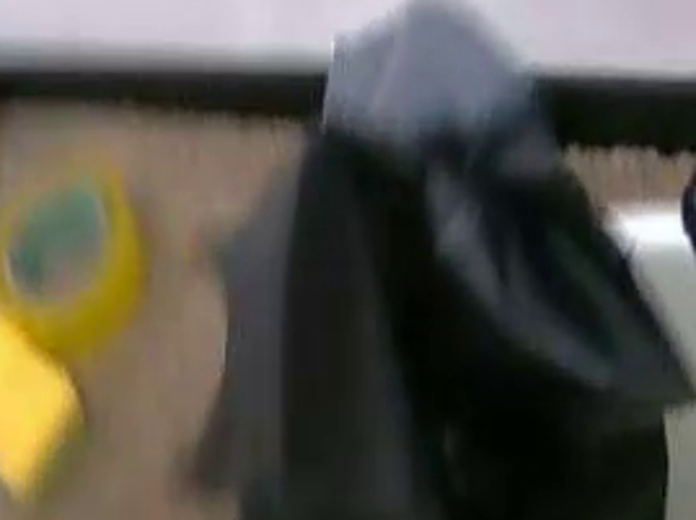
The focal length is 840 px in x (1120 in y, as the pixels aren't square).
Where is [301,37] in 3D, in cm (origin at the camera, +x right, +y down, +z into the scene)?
(-3.6, -12.7, 63.3)

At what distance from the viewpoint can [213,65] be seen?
671 millimetres

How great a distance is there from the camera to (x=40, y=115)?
73.9 centimetres

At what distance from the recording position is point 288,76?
656 millimetres

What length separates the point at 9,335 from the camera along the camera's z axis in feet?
1.956

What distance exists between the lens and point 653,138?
60.8 centimetres

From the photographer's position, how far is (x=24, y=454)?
0.560m

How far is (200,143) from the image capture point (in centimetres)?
69.2

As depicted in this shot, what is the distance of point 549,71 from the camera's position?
1.970ft

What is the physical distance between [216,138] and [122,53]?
97mm

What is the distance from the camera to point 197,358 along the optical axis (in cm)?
59.9

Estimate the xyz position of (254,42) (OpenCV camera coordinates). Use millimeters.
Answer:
(-73, -127, 646)

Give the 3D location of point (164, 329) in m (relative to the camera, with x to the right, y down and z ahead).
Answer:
(-0.136, 0.038, 0.615)
